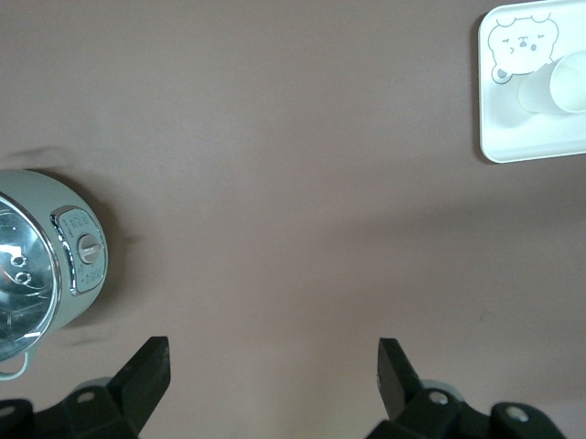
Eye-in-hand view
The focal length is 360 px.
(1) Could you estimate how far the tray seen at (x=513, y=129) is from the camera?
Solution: approximately 53.8 centimeters
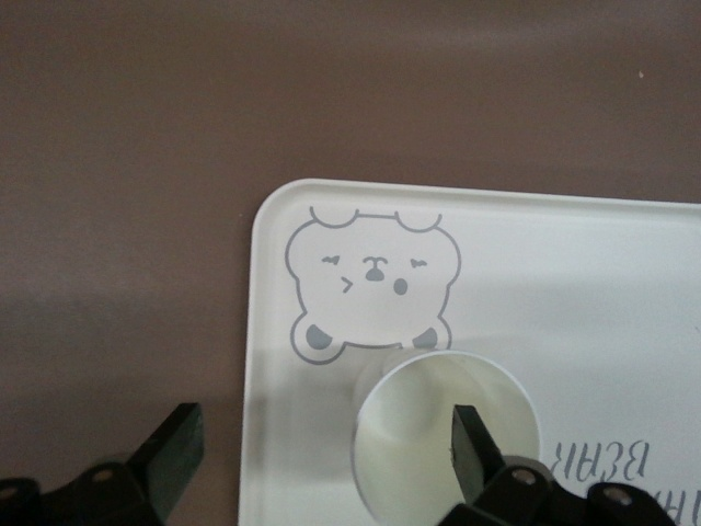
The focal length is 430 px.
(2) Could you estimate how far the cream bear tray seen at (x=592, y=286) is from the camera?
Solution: approximately 26.2 centimeters
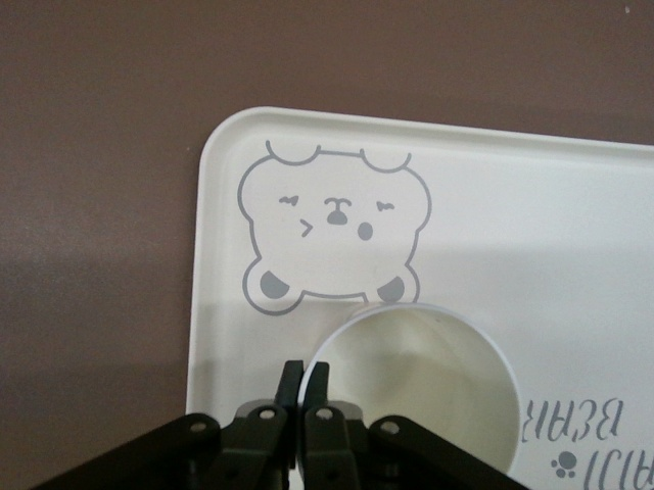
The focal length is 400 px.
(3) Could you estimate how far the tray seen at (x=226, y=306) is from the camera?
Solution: approximately 20.0 centimeters
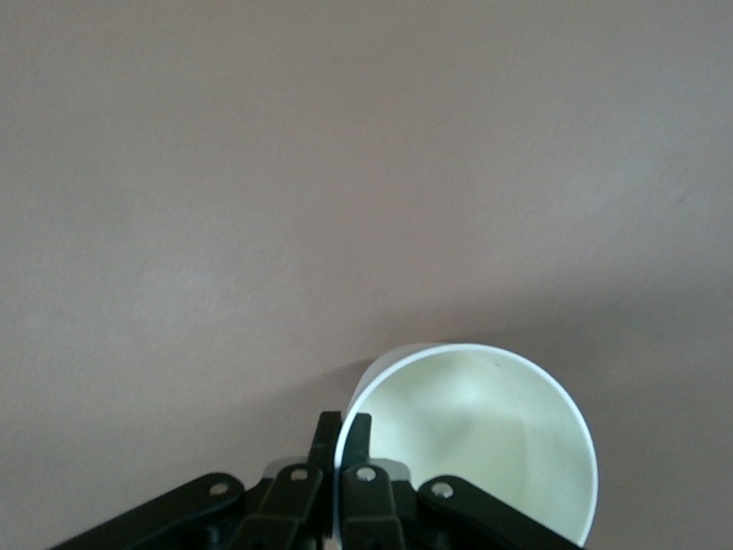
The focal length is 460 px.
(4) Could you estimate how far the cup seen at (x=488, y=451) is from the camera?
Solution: approximately 19.6 centimeters
